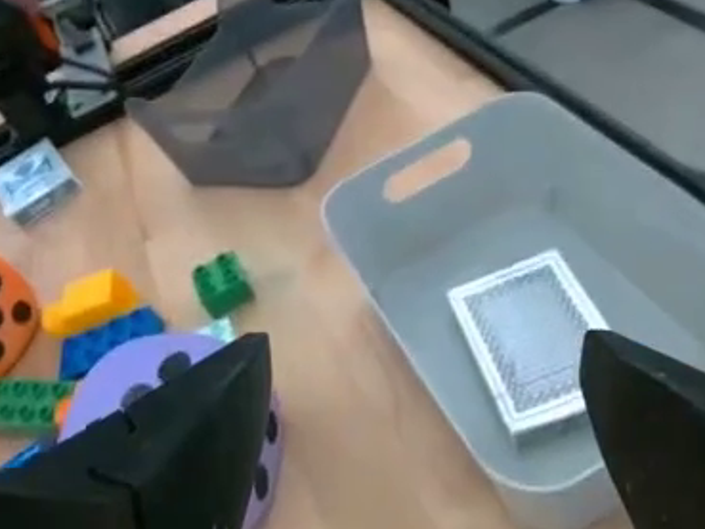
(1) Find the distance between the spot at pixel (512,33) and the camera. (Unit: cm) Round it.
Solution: 206 centimeters.
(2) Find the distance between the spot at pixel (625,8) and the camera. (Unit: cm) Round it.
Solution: 196 centimeters.
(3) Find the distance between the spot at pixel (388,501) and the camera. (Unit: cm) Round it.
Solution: 30 centimeters.
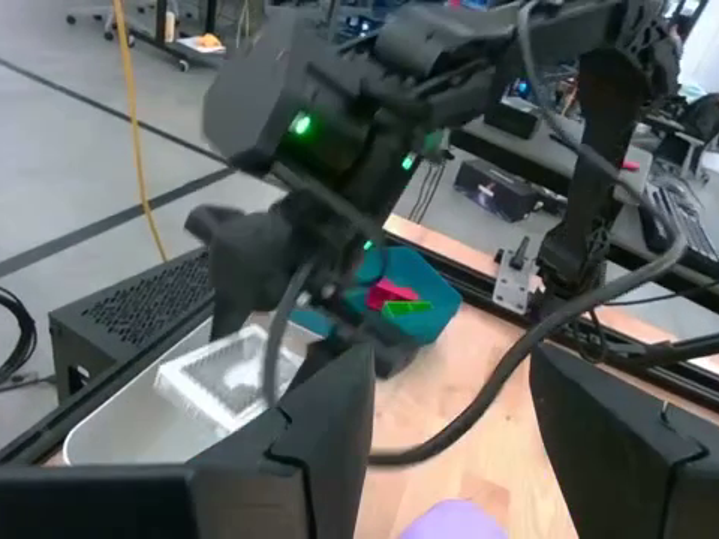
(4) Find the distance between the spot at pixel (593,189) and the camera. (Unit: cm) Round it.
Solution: 54 centimeters.
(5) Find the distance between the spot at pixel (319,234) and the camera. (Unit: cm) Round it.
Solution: 29 centimeters.
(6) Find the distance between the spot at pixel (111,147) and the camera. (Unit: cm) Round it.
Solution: 267 centimeters.
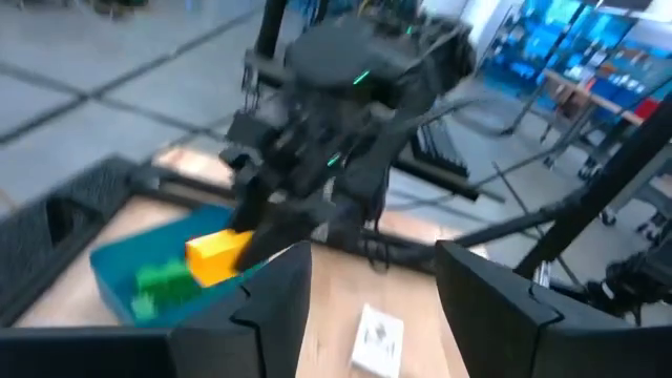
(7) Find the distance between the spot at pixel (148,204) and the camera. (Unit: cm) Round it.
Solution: 56 centimeters.
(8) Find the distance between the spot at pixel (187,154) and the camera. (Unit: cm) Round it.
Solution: 68 centimeters.
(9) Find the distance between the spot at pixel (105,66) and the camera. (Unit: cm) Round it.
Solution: 270 centimeters.
